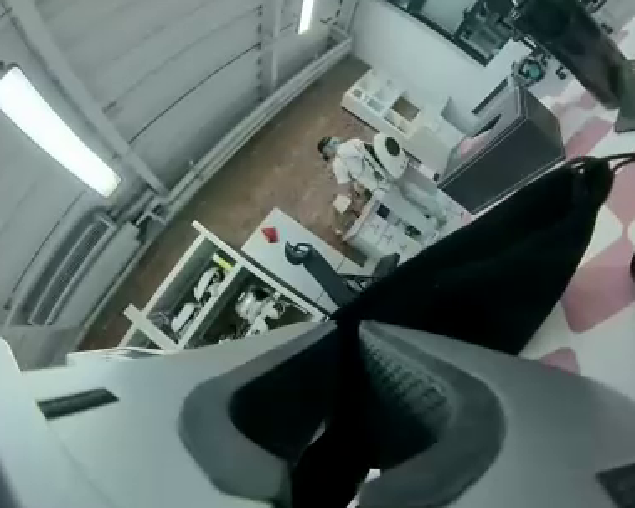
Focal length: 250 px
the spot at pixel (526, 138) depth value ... 0.8 ft.
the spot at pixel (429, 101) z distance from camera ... 11.4 ft.
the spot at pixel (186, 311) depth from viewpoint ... 7.7 ft.
